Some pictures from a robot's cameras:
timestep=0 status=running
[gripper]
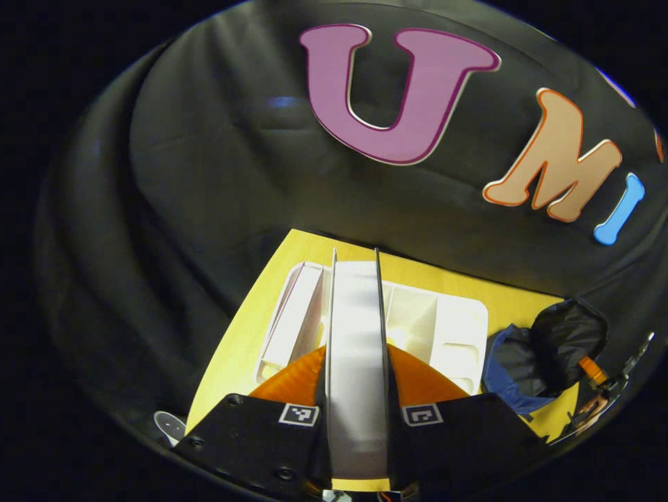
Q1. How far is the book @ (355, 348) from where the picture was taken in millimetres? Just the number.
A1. 113

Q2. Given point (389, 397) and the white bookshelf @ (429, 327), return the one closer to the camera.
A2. point (389, 397)

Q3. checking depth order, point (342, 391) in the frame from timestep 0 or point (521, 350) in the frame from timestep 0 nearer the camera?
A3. point (342, 391) in the frame from timestep 0

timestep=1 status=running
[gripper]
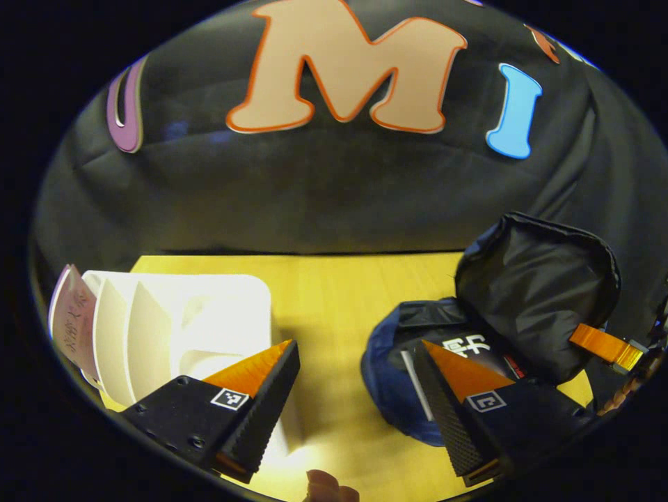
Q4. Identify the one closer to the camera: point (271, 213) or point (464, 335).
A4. point (464, 335)

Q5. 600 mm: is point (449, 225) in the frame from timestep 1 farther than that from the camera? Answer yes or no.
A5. No.

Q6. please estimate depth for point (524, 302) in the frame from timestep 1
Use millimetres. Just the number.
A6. 160

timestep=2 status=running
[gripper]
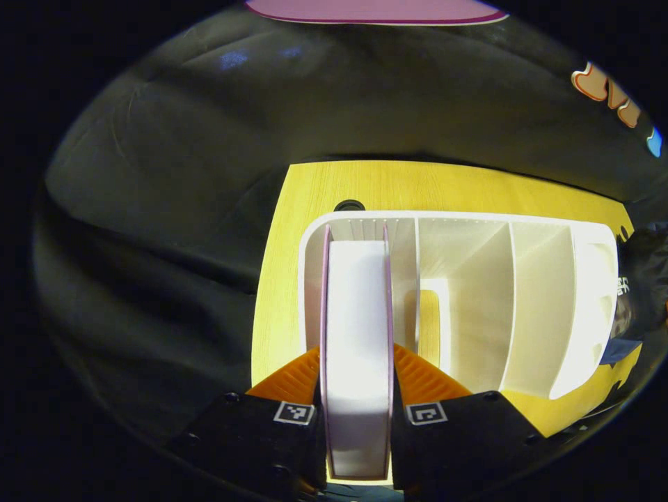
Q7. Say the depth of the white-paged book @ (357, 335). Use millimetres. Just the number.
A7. 105

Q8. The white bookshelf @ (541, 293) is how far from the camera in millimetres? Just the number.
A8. 168

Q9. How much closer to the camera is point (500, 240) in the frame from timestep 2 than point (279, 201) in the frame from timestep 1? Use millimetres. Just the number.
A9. 222

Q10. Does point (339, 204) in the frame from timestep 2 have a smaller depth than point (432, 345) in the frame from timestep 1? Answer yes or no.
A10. No.

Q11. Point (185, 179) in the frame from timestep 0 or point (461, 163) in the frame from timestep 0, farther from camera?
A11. point (185, 179) in the frame from timestep 0

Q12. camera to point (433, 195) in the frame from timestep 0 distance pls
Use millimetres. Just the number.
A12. 404

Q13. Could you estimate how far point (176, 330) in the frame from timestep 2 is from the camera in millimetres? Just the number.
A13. 437

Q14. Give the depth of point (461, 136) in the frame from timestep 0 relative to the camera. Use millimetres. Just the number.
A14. 283

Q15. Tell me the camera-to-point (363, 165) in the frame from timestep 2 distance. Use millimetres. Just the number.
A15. 388

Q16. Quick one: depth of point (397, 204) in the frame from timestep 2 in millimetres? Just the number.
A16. 360

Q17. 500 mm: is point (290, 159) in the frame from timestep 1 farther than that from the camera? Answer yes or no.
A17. No.

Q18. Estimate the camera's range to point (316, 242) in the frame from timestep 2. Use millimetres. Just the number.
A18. 170

